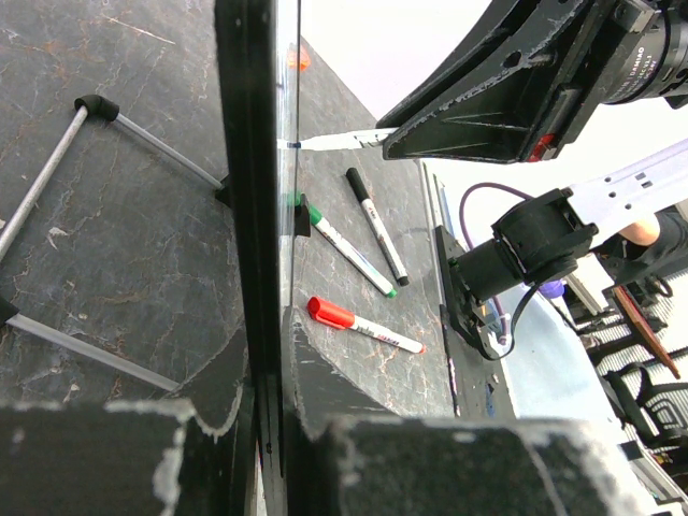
(1) Which side would I find the marker at <353, 174> on relative to my fingers, left or right?
A. left B. right
Solution: B
(2) At what distance from the camera does the marker at <353, 174> appear?
A. 332 millimetres B. 143 millimetres C. 218 millimetres D. 506 millimetres
Solution: D
